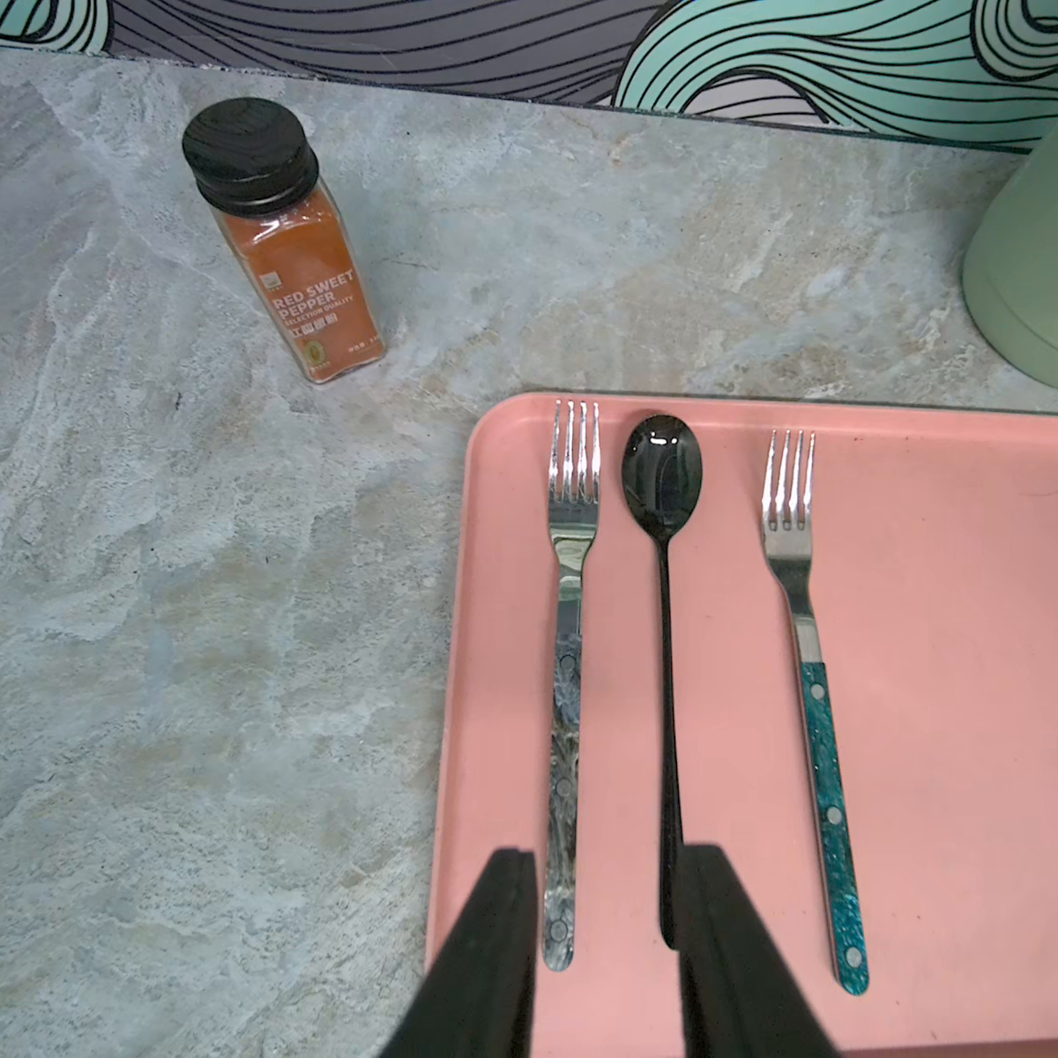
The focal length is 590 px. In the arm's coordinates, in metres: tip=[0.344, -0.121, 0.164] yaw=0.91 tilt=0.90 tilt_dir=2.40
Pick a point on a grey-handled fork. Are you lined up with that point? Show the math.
Grey-handled fork: at (570, 566)
Where the gripper would land if lowered vertically: (574, 841)
Error right in the image ~ -0.004 m
Error up in the image ~ 0.106 m
Image right, in the arm's axes = (cos(yaw), sin(yaw)) = (cos(0.91), sin(0.91)) = (0.614, 0.790)
Image up, in the arm's axes = (-sin(yaw), cos(yaw)) = (-0.790, 0.614)
Move = error right * image right + error up * image up = -0.004 * (0.614, 0.790) + 0.106 * (-0.790, 0.614) = (-0.086, 0.062) m
Goal = tip + move = (0.344, -0.121) + (-0.086, 0.062) = (0.258, -0.059) m
Distance to move = sqrt((-0.086)**2 + 0.062**2) = 0.106 m
Lined up (within 0.02 m)? 0.106 >= 0.02, so no
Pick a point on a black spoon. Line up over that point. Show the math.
Black spoon: at (663, 478)
Where the gripper would land if lowered vertically: (574, 841)
Error right in the image ~ 0.039 m
Error up in the image ~ 0.144 m
Image right, in the arm's axes = (cos(yaw), sin(yaw)) = (cos(0.91), sin(0.91)) = (0.614, 0.790)
Image up, in the arm's axes = (-sin(yaw), cos(yaw)) = (-0.790, 0.614)
Move = error right * image right + error up * image up = 0.039 * (0.614, 0.790) + 0.144 * (-0.790, 0.614) = (-0.090, 0.119) m
Goal = tip + move = (0.344, -0.121) + (-0.090, 0.119) = (0.254, -0.002) m
Distance to move = sqrt((-0.090)**2 + 0.119**2) = 0.149 m
Lined up before moving (within 0.02 m)? 0.149 >= 0.02, so no
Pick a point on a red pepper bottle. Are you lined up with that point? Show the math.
Red pepper bottle: at (284, 249)
Where the gripper would land if lowered vertically: (574, 841)
Error right in the image ~ -0.121 m
Error up in the image ~ 0.200 m
Image right, in the arm's axes = (cos(yaw), sin(yaw)) = (cos(0.91), sin(0.91)) = (0.614, 0.790)
Image up, in the arm's axes = (-sin(yaw), cos(yaw)) = (-0.790, 0.614)
Move = error right * image right + error up * image up = -0.121 * (0.614, 0.790) + 0.200 * (-0.790, 0.614) = (-0.232, 0.027) m
Goal = tip + move = (0.344, -0.121) + (-0.232, 0.027) = (0.112, -0.094) m
Distance to move = sqrt((-0.232)**2 + 0.027**2) = 0.234 m
Lined up (within 0.02 m)? 0.234 >= 0.02, so no
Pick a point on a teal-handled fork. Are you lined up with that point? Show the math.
Teal-handled fork: at (813, 698)
Where the gripper would land if lowered vertically: (574, 841)
Error right in the image ~ 0.102 m
Error up in the image ~ 0.051 m
Image right, in the arm's axes = (cos(yaw), sin(yaw)) = (cos(0.91), sin(0.91)) = (0.614, 0.790)
Image up, in the arm's axes = (-sin(yaw), cos(yaw)) = (-0.790, 0.614)
Move = error right * image right + error up * image up = 0.102 * (0.614, 0.790) + 0.051 * (-0.790, 0.614) = (0.022, 0.112) m
Goal = tip + move = (0.344, -0.121) + (0.022, 0.112) = (0.366, -0.009) m
Distance to move = sqrt(0.022**2 + 0.112**2) = 0.114 m
Lined up (within 0.02 m)? 0.114 >= 0.02, so no
